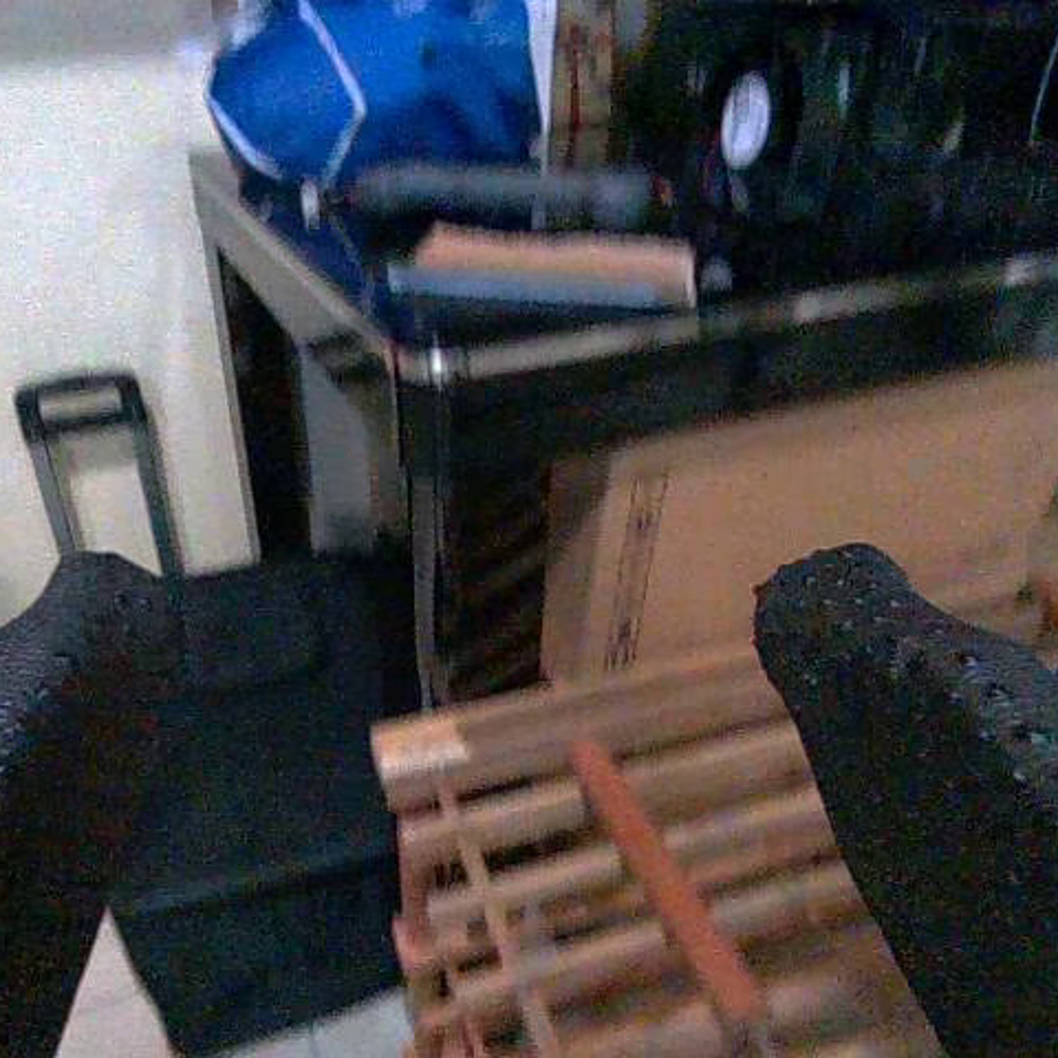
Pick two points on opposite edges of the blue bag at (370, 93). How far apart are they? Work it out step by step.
Physical span ≈ 27.5 cm
Edges: (210, 93), (536, 93)
Apparent span = 536 − 210 = 326 px
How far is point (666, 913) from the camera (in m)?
0.394
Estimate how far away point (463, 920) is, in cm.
42.3
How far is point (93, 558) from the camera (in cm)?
9.6
